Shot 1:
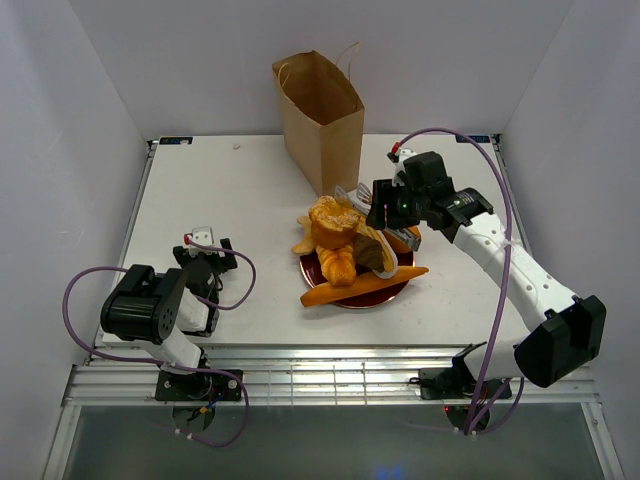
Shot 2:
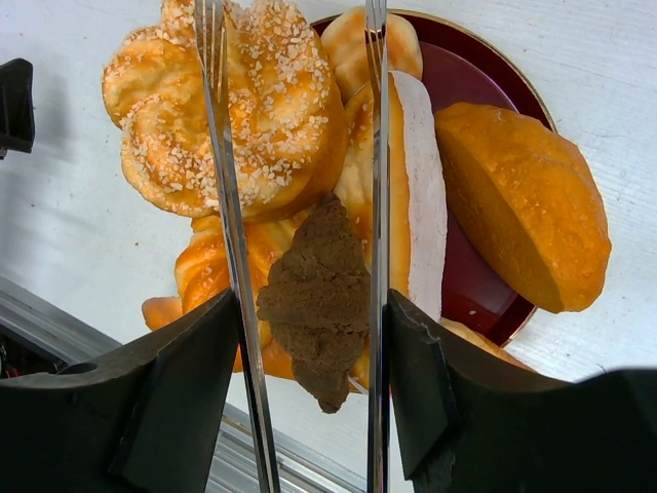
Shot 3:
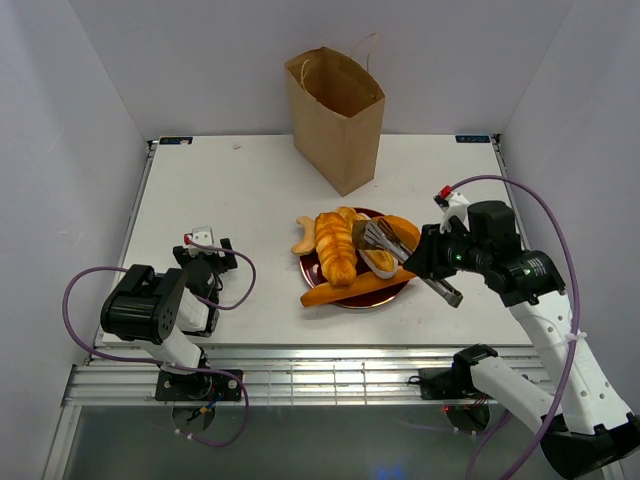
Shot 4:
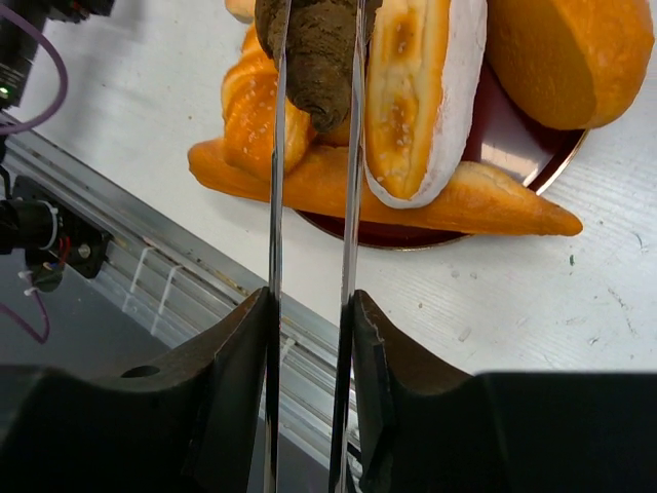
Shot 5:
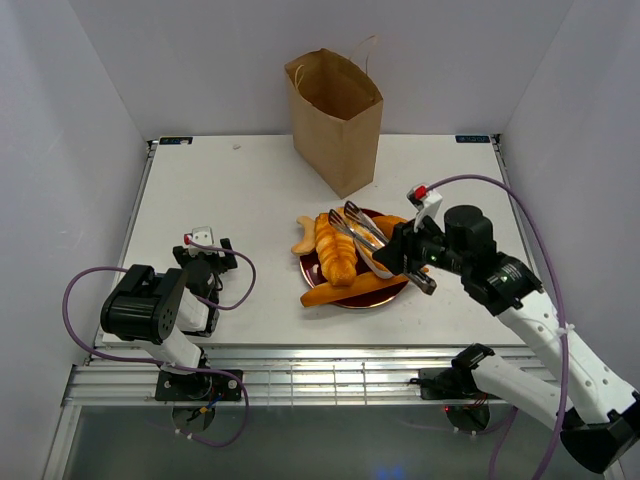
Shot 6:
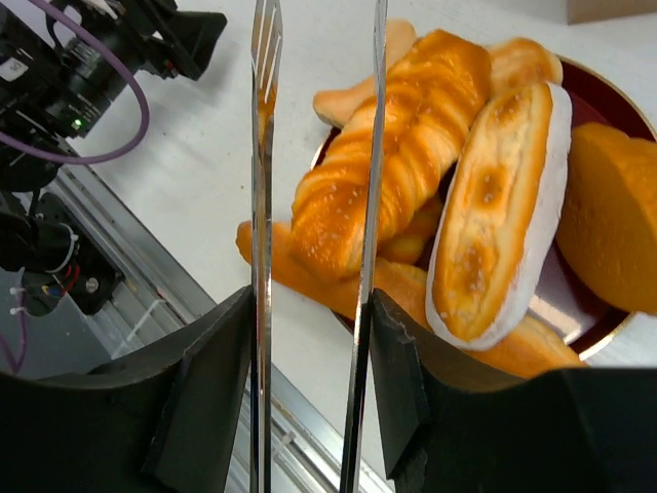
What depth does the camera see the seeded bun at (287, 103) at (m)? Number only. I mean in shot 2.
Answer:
0.177
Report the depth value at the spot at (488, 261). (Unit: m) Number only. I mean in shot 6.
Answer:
0.250
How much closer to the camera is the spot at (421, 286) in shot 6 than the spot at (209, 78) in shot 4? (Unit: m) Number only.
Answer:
0.138
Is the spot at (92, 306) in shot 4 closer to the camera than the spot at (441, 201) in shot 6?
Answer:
No.
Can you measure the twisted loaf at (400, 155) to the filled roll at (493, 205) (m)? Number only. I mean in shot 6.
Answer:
0.080
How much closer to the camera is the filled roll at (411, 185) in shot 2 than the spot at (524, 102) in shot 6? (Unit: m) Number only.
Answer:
0.052
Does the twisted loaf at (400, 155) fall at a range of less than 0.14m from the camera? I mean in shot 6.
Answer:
No.
